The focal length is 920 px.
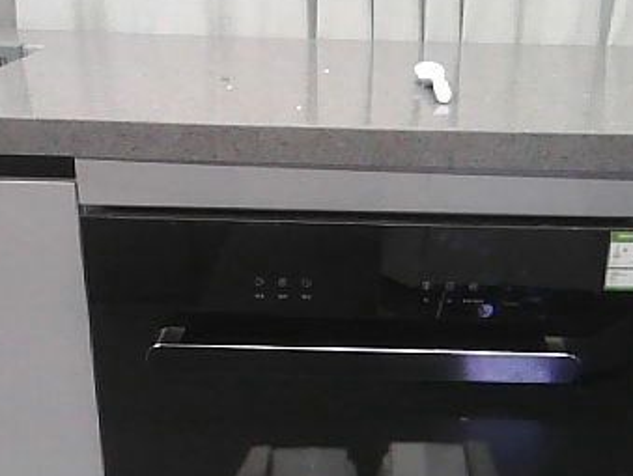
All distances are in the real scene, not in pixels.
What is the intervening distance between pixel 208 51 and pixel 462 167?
1.905ft

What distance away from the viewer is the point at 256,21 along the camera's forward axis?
1529 millimetres

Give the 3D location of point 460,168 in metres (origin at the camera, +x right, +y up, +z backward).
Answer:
(0.144, 0.069, -0.920)

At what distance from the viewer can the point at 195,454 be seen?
104.0cm

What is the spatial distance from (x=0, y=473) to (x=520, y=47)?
3.154 ft

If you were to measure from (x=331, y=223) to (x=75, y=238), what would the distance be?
0.863 feet

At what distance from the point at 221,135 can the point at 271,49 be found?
1.656ft

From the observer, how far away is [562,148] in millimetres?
900

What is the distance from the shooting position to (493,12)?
1476 mm

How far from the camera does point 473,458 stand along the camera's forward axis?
0.344 ft

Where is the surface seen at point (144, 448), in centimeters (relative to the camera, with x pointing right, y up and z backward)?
(-19.2, -23.8, -104.1)

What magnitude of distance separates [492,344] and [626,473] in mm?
232

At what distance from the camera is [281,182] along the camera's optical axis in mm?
941

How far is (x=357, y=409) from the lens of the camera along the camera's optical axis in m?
1.011

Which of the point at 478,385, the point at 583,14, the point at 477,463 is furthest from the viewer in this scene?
the point at 583,14

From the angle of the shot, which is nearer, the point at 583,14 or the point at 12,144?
the point at 12,144

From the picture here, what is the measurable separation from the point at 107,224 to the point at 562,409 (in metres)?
0.526

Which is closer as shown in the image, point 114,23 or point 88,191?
point 88,191

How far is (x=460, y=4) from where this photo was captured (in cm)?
148.3

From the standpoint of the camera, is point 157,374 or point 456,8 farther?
point 456,8

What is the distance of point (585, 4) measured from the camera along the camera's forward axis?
4.777 ft

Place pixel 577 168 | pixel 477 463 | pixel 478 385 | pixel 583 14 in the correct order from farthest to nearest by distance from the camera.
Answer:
pixel 583 14 → pixel 478 385 → pixel 577 168 → pixel 477 463

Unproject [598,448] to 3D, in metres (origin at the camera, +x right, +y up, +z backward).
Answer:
(0.315, -0.237, -1.012)
